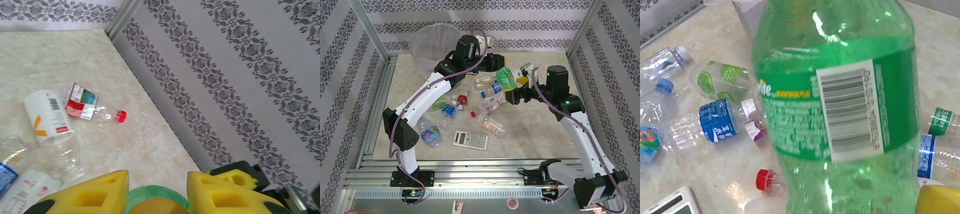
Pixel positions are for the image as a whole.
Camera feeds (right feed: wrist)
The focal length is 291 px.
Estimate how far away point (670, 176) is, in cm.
46.9
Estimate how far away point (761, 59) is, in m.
0.100
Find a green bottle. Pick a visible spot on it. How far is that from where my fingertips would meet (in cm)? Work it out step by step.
Where the fingertips would meet: pixel (775, 200), depth ≈ 9.3 cm
Green bottle: pixel (832, 58), depth ≈ 8.8 cm
Forward = object depth - fingertip depth = 8.8 - 9.3 = -0.5 cm
Right of the fingertips ≈ 1.7 cm
Down from the fingertips ≈ -4.5 cm
Distance = √(forward² + right² + down²) = √((-0.5)² + 1.7² + (-4.5)²) = 4.8 cm
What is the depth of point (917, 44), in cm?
52.7
